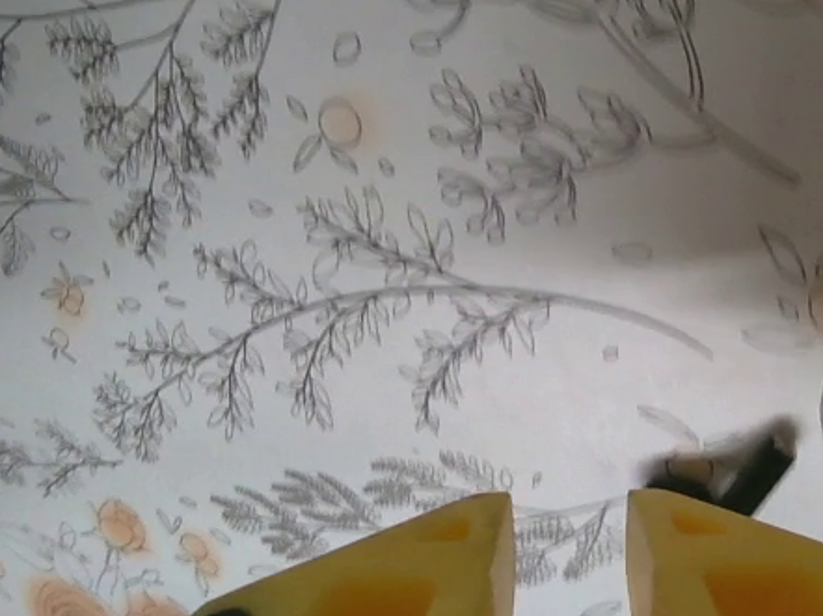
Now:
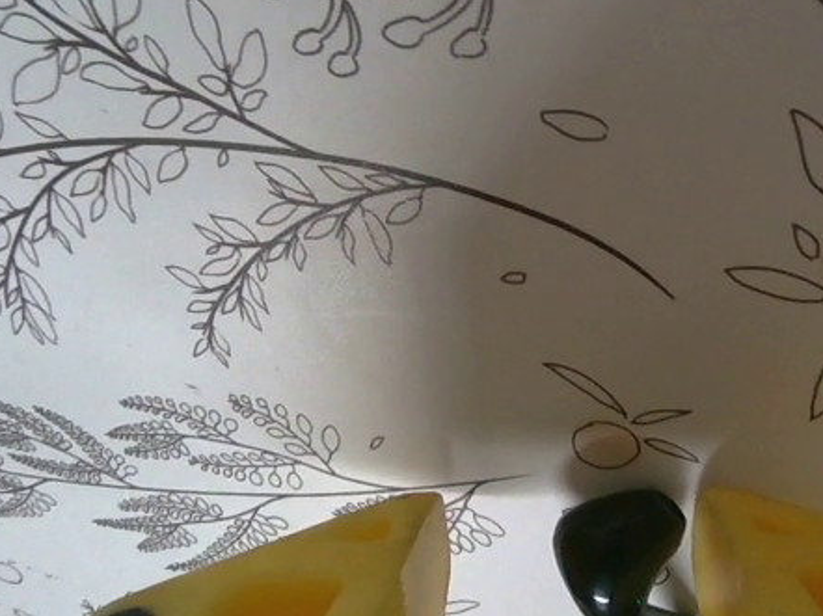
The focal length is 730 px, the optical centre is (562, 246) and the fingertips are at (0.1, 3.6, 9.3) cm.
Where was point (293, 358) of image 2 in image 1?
[478, 423]
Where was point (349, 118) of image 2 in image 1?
[501, 265]
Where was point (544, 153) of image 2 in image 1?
[617, 272]
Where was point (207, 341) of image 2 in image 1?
[424, 417]
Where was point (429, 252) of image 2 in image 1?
[556, 342]
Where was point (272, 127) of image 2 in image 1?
[458, 274]
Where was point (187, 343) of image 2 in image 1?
[411, 419]
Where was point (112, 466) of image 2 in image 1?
[366, 513]
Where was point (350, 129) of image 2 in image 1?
[503, 271]
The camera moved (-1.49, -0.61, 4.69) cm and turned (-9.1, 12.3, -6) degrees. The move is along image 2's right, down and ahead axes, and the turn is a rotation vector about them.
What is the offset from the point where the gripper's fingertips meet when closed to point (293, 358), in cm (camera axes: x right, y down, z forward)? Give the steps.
In image 1: (478, 423)
Lens distortion: small
Corrected for the turn = (478, 423) rotated by (9.1, -12.3, 6) degrees = (304, 291)
Parallax in y = 291 - 358 = -67 px
Pixels from centre = 291 - 246 = 45 px
Depth = (focal length * move down - pixels from centre * move ahead) / parallax = (730 * (-0.61) - 45 * 4.69) / (-67) = (-445.3 - 211.05) / (-67) = -656.35 / (-67) = 9.8 cm
Right of the camera = (x - centre x) * depth / focal length = (293 - 562) * 9.8 / 730 = -3.6 cm
Down from the camera = (y - centre y) * depth / focal length = (358 - 246) * 9.8 / 730 = 1.5 cm
Offset = (right, down, depth) - fingertips = (-3.6, 1.5, 9.8) - (0.1, 3.6, 9.3) = (-3.7, -2.1, 0.5) cm
Between the fingers? maybe
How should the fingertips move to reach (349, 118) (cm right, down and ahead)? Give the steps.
In image 1: (501, 265)
Lens distortion: small
Corrected for the turn = (501, 265) rotated by (9.1, -12.3, 6) degrees = (341, 131)
Parallax in y = 131 - 118 = 13 px
Pixels from centre = 131 - 246 = -115 px
Depth = (focal length * move down - pixels from centre * move ahead) / parallax = (730 * (-0.61) - (-115) * 4.69) / 13 = (-445.3 - (-539.35)) / 13 = 94.05 / 13 = 7.2 cm
Right of the camera = (x - centre x) * depth / focal length = (349 - 562) * 7.2 / 730 = -2.1 cm
Down from the camera = (y - centre y) * depth / focal length = (118 - 246) * 7.2 / 730 = -1.3 cm
Offset = (right, down, depth) - fingertips = (-2.1, -1.3, 7.2) - (0.1, 3.6, 9.3) = (-2.2, -4.9, -2.1) cm
Between the fingers? no
